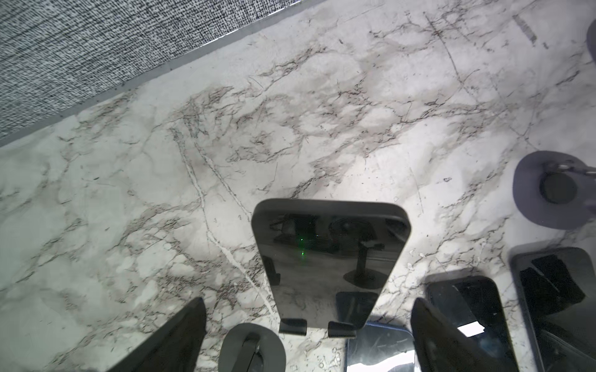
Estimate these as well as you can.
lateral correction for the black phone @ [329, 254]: right
